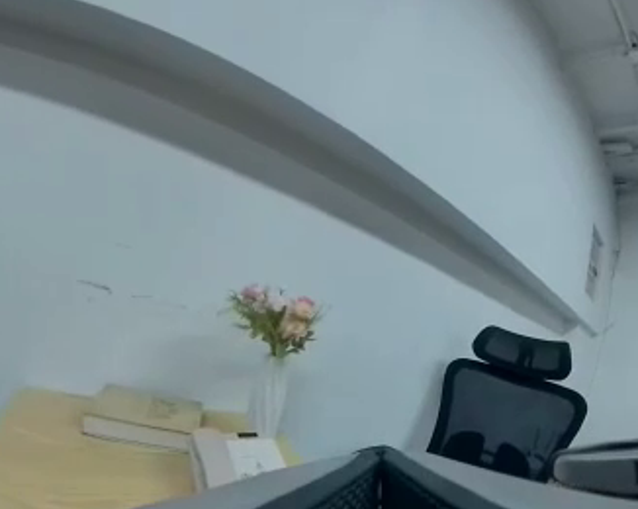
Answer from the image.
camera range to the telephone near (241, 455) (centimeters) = 43
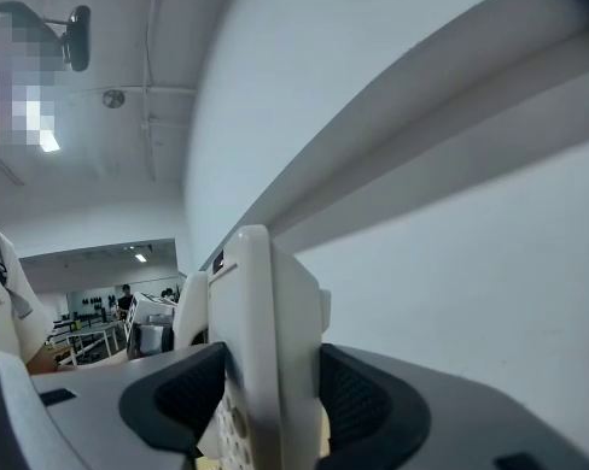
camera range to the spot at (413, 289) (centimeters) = 33
